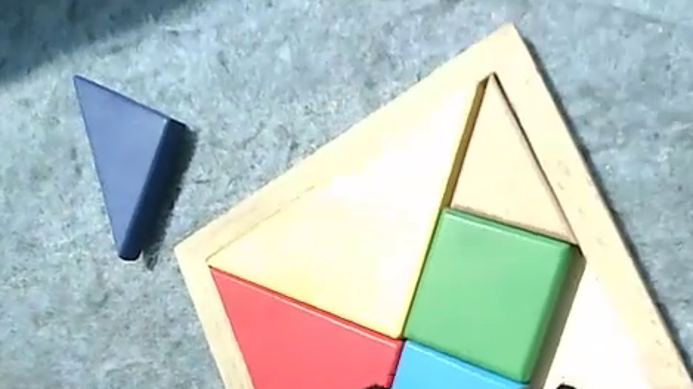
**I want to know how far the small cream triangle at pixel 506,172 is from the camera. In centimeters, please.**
17.0 centimeters

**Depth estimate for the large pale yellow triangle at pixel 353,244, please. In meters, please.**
0.185 meters

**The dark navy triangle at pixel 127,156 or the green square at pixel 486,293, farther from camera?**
the dark navy triangle

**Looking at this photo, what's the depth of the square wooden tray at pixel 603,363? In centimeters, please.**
16.4 centimeters

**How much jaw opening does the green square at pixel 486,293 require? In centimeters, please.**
3.6 centimeters

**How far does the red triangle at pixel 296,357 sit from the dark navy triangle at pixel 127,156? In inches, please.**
3.5 inches

